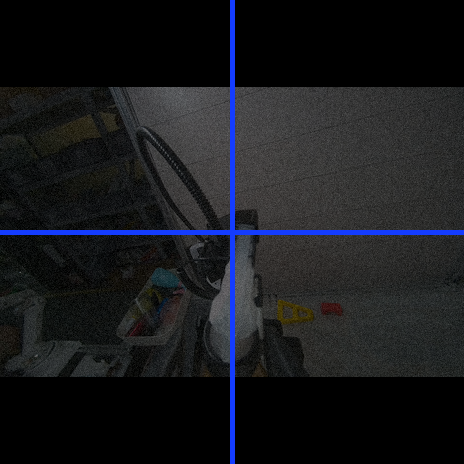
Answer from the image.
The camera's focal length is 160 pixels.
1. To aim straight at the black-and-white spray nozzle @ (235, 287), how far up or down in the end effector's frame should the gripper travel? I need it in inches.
up 1.4
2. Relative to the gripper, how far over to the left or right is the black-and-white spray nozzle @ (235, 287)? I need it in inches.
right 0.2
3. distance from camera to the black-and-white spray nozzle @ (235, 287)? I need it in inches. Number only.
3.1
